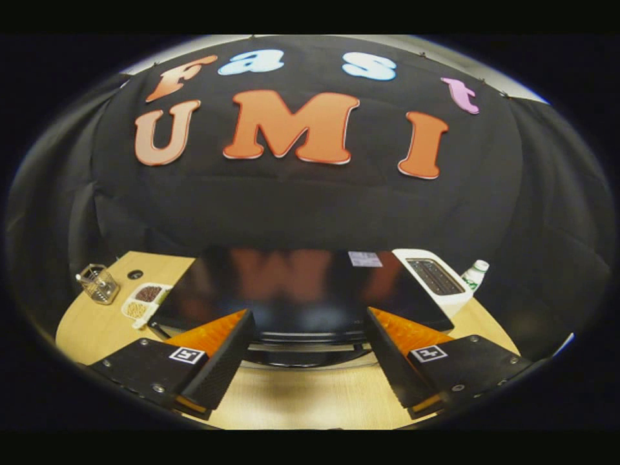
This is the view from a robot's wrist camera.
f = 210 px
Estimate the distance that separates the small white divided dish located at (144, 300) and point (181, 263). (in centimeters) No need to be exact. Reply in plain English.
Around 23 cm.
